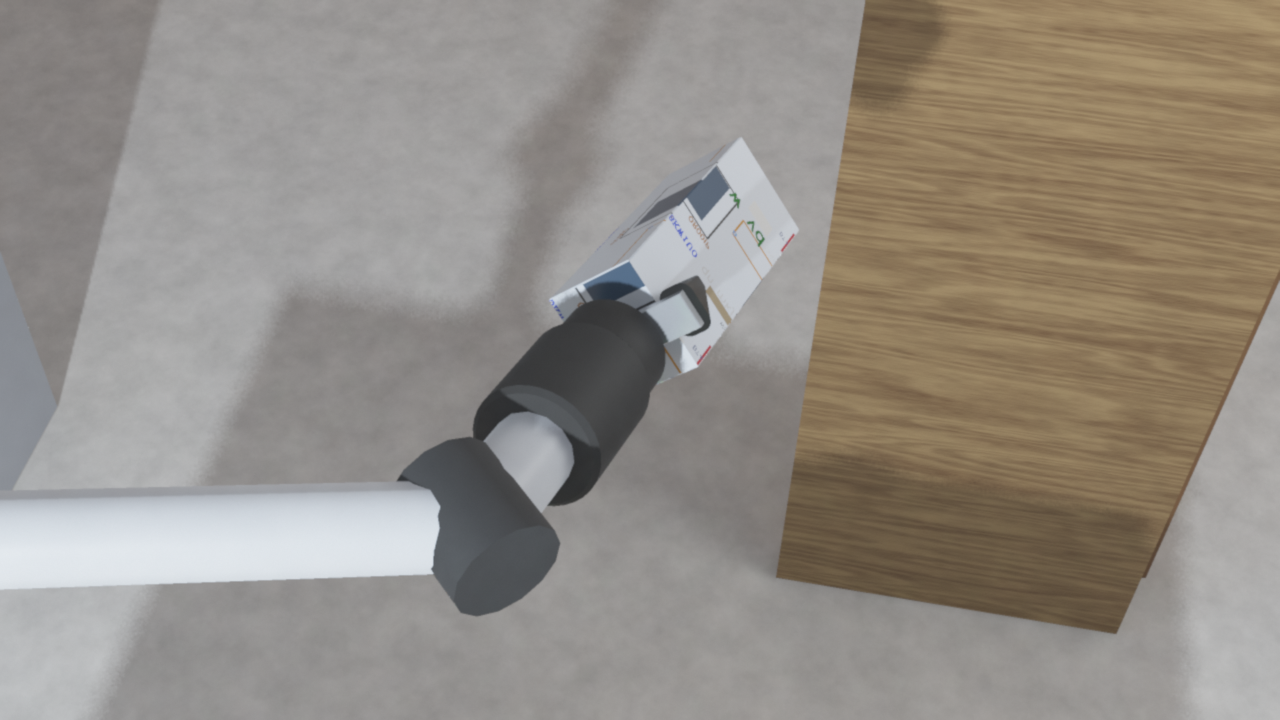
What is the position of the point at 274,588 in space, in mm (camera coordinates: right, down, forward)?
(-506, 316, 2294)

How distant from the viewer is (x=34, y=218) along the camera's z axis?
9.078ft

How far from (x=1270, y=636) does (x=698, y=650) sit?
0.791 m

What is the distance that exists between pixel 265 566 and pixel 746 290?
375mm

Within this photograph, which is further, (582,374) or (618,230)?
(618,230)

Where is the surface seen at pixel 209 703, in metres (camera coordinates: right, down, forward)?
(-0.565, 0.451, 2.173)

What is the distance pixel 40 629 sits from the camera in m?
2.240

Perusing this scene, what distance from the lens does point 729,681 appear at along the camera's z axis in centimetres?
221.5

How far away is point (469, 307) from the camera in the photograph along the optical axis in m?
2.658

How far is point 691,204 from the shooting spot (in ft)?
3.223

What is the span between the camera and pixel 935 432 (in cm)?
203.4

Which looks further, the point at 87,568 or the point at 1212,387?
the point at 1212,387

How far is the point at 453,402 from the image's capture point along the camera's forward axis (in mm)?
2525

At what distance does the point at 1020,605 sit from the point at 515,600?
1.617 metres

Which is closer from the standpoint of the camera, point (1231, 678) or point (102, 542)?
point (102, 542)

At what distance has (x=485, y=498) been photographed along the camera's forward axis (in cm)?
74.5

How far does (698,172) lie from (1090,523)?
1249 millimetres
